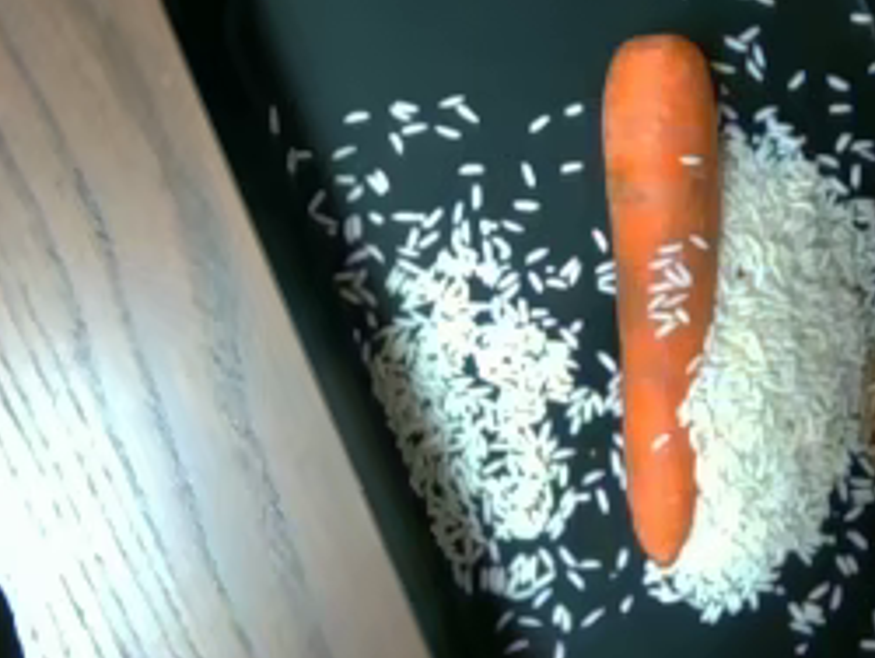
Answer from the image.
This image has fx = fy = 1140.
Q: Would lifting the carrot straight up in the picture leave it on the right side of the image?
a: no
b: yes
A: b: yes
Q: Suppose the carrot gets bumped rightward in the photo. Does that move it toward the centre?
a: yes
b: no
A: b: no
